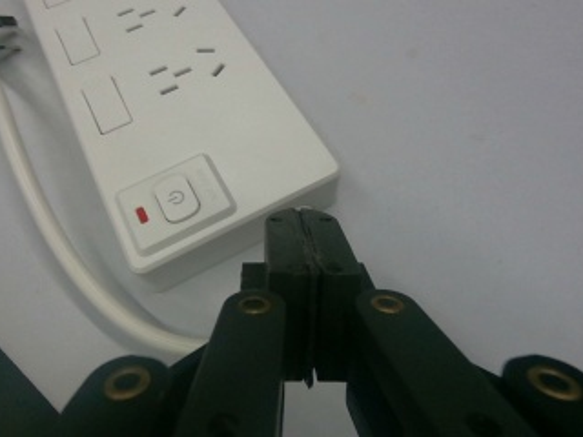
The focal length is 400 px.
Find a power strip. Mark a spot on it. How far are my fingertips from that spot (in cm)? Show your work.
Where the fingertips would meet: pixel (294, 241), depth ≈ 11.2 cm
Power strip: pixel (206, 153), depth ≈ 15.5 cm
Forward = object depth - fingertip depth = 15.5 - 11.2 = 4.3 cm
Right of the fingertips ≈ -3.1 cm
Down from the fingertips ≈ -3.2 cm
Distance = √(forward² + right² + down²) = √(4.3² + (-3.1)² + (-3.2)²) = 6.2 cm
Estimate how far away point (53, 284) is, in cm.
15.9
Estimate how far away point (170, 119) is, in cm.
16.3
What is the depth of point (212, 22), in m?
0.187
